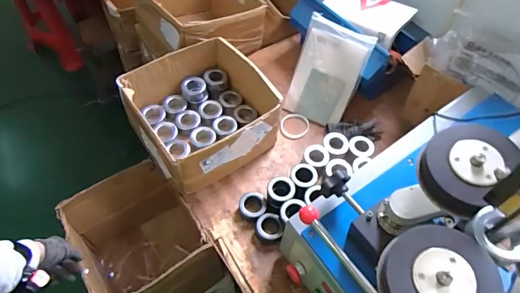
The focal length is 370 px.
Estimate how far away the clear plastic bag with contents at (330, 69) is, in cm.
108.4
